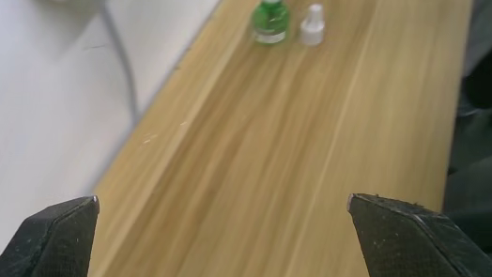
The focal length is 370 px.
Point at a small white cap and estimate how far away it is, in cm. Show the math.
Location: (313, 25)
Endpoints: (311, 45), (314, 5)
Size in the image = √((314 - 311)² + (45 - 5)²) = 40 px
Real size ≈ 4.2 cm
Depth = focal length × real size / size in the image = 370 × 4.2 / 40 = 38.9 cm
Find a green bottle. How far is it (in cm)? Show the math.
Location: (271, 14)
Endpoints: (256, 8), (286, 8)
Size in the image = 286 - 256 = 30 px
Real size ≈ 3.4 cm
Depth = focal length × real size / size in the image = 370 × 3.4 / 30 = 41.9 cm
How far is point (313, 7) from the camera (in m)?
0.40
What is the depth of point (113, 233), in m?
0.35
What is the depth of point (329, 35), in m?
0.43
